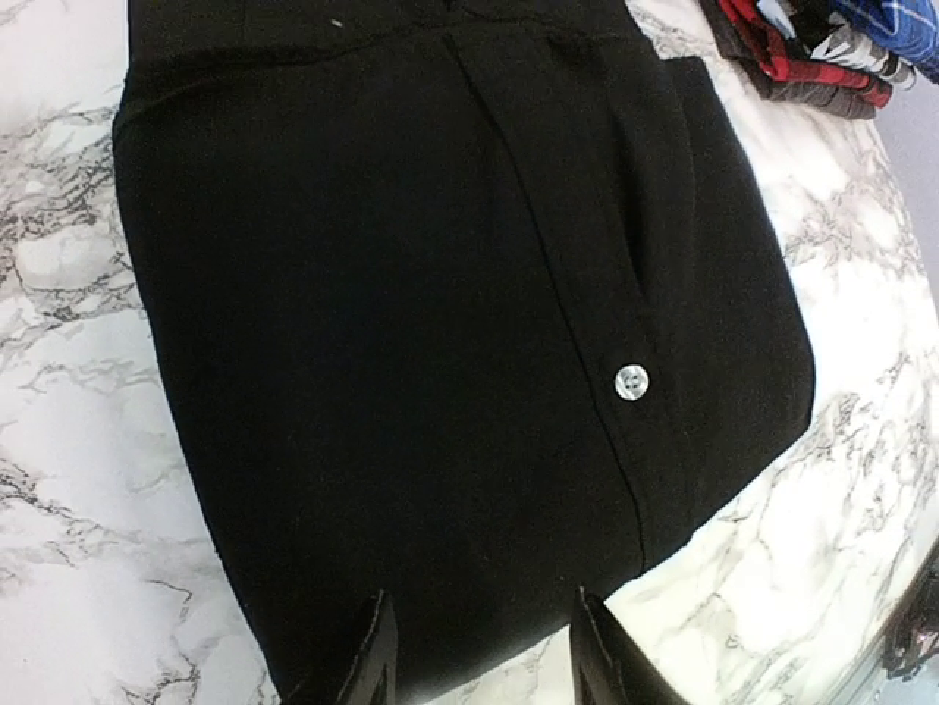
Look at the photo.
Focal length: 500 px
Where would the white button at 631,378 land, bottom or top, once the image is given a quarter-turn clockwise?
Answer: Bottom.
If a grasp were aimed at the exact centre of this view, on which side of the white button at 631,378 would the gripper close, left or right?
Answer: Left.
